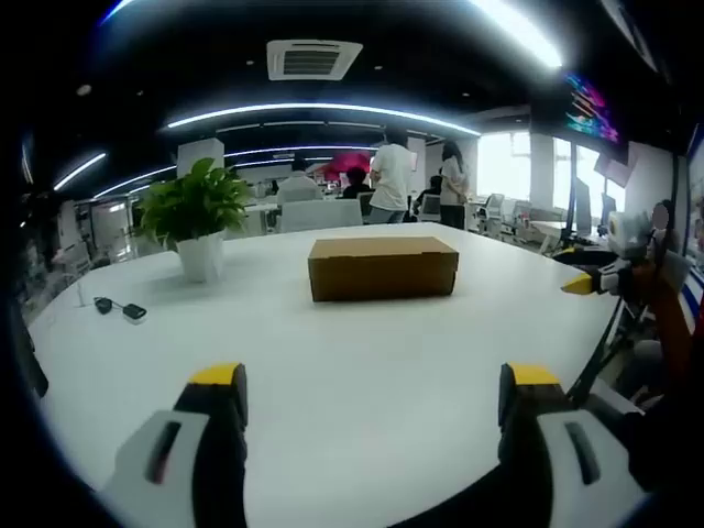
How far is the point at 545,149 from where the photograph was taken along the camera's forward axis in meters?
3.510

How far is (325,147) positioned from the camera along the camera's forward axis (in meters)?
5.731

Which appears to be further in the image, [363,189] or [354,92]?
[354,92]

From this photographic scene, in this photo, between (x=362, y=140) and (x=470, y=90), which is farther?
(x=362, y=140)

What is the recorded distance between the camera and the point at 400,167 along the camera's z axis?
204.6 centimetres

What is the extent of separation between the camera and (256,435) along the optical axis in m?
0.173

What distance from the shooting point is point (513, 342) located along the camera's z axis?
309 mm

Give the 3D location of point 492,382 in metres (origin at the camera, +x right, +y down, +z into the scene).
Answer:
(0.160, 0.149, 0.240)

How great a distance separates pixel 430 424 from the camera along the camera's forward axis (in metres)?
0.196

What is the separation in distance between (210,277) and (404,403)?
596mm

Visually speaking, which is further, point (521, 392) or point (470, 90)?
point (470, 90)

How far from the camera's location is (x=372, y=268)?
1.464ft

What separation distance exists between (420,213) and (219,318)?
314.6cm

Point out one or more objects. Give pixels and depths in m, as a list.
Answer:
- white bench (363, 363): 0.295 m
- potted plant (196, 215): 0.452 m
- closed shoe box (383, 268): 0.449 m

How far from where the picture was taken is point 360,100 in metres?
3.461

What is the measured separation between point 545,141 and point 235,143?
755.9cm

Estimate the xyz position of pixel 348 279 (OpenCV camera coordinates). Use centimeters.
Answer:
(-3.7, 2.6, 45.0)

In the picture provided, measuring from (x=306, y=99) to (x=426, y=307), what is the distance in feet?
13.921
